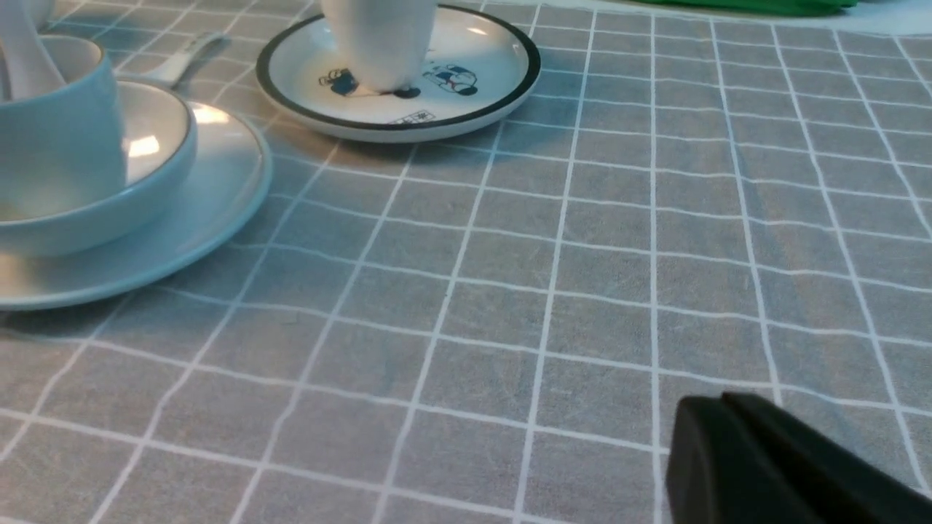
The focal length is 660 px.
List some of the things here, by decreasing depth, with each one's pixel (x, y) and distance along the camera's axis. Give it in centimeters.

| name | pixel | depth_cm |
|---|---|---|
| white plate with black rim | [479, 68] | 48.0 |
| white spoon | [167, 75] | 46.1 |
| white cup | [384, 44] | 41.8 |
| white spoon | [31, 72] | 31.0 |
| white cup | [62, 150] | 28.9 |

